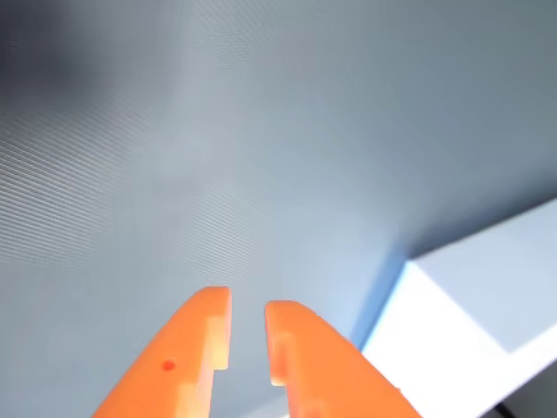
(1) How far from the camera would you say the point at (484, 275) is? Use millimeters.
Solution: Approximately 362 millimeters.
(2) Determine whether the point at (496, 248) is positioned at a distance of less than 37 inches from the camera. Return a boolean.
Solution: true
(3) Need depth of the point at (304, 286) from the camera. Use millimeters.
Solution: Estimated at 293 millimeters.
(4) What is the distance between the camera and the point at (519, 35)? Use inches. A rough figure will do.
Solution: Estimated at 10 inches.
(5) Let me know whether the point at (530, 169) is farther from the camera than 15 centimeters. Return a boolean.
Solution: true
